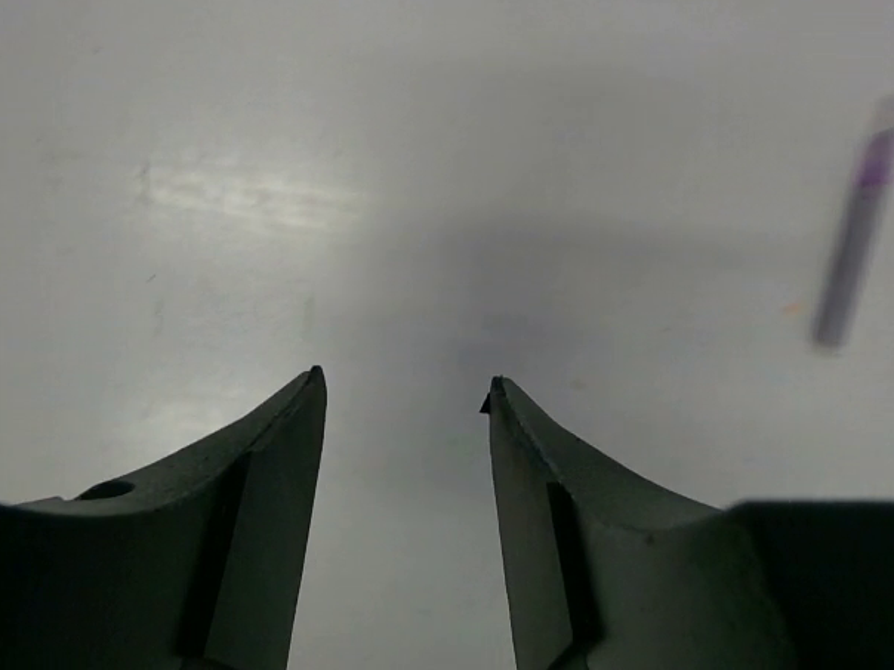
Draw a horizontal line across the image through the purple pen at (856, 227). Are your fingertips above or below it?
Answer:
below
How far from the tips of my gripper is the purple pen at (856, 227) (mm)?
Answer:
256 millimeters
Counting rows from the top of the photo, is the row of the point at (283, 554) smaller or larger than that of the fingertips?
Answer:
larger
